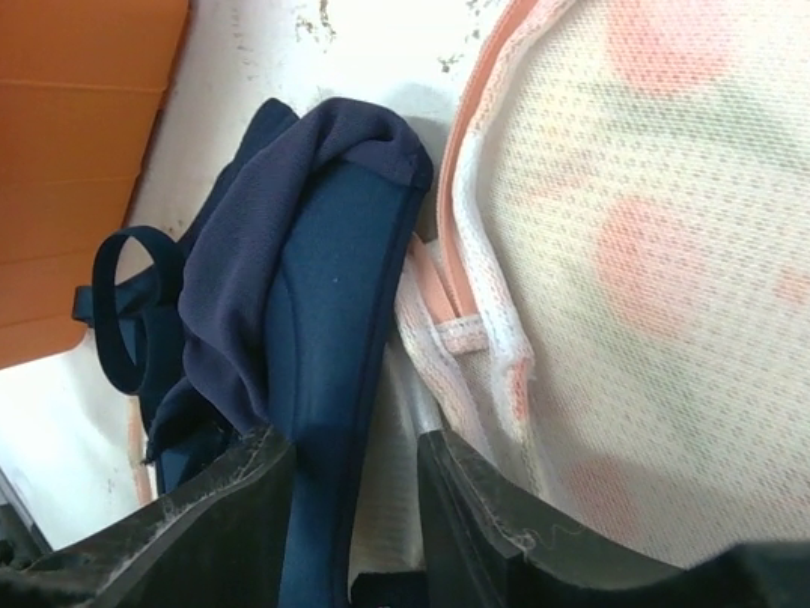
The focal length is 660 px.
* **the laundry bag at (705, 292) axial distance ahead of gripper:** 0.8 cm
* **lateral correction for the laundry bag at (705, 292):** 6.8 cm right
